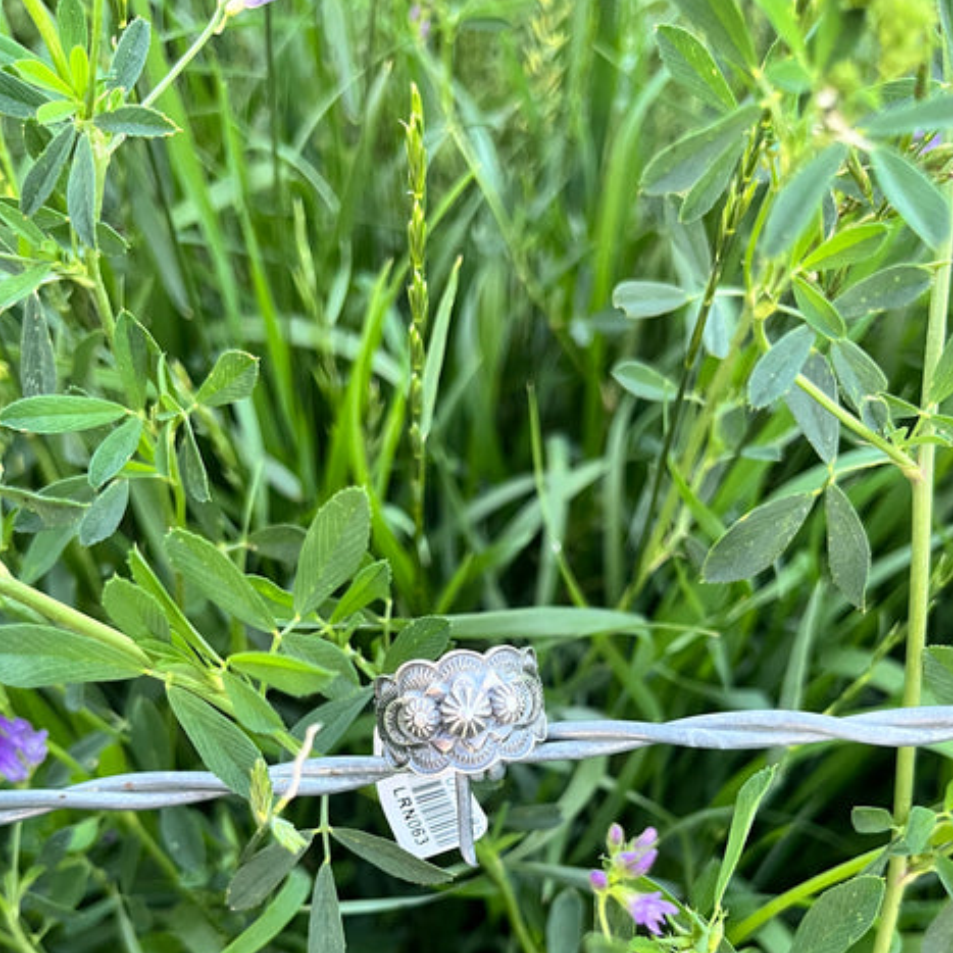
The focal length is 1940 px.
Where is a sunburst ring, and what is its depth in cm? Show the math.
Position in the image: (462, 711)
Edges: (376, 727), (541, 694)
Span in pixels = sqrt((541 - 376)^2 + (727 - 694)^2) = 168 px
Physical span: about 2.2 cm
Depth = focal length * physical span / span in pixels = 1940 * 2.2 / 168 = 25.4 cm
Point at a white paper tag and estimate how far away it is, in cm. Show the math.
Position in the image: (425, 813)
Edges: (376, 788), (482, 835)
Span in pixels = sqrt((482 - 376)^2 + (835 - 788)^2) = 116 px
Physical span: about 1.6 cm
Depth = focal length * physical span / span in pixels = 1940 * 1.6 / 116 = 26.8 cm
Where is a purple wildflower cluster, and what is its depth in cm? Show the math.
Position in the image: (629, 874)
Edges: (613, 825), (656, 935)
Span in pixels = sqrt((656 - 613)^2 + (935 - 825)^2) = 118 px
Physical span: about 1.4 cm
Depth = focal length * physical span / span in pixels = 1940 * 1.4 / 118 = 23.0 cm
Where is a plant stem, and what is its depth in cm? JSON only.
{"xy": [911, 668], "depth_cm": 26.1}
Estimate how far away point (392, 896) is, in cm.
35.5
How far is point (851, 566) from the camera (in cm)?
26.1
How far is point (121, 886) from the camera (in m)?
0.313
